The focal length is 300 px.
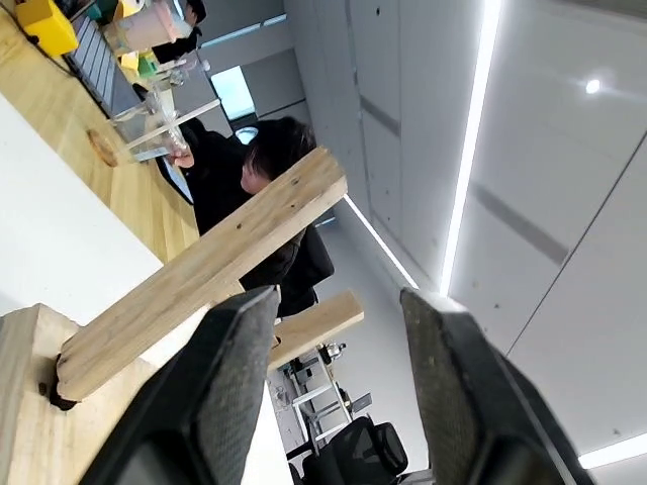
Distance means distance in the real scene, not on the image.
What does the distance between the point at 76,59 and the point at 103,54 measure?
234mm

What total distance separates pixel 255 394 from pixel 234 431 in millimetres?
14

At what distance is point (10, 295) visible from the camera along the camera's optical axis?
21.0 centimetres

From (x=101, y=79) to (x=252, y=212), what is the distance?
694mm

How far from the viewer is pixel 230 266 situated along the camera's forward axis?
0.162 meters

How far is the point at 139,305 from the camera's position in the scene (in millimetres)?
172

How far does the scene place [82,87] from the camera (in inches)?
20.64

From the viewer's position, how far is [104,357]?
0.161 meters

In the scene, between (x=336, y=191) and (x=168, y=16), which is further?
(x=168, y=16)

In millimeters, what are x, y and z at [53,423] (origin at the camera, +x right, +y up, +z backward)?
(-142, -80, -153)

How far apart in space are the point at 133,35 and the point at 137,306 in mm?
1021

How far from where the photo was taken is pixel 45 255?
0.261m

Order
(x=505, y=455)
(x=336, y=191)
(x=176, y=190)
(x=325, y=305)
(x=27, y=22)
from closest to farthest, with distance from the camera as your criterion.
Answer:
(x=505, y=455) < (x=336, y=191) < (x=325, y=305) < (x=27, y=22) < (x=176, y=190)

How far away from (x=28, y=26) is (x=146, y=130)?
0.185 m

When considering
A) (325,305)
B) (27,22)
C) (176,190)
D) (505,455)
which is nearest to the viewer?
(505,455)

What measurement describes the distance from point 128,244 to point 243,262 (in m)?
0.332

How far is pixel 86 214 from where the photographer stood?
0.343 m

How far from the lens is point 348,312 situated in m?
0.284

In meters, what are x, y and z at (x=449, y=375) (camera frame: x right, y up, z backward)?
(0.024, -0.023, -0.064)

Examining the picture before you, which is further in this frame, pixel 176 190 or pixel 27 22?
pixel 176 190

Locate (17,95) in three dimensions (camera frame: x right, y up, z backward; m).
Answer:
(-0.354, 0.191, -0.335)

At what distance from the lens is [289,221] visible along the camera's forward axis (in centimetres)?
16.1
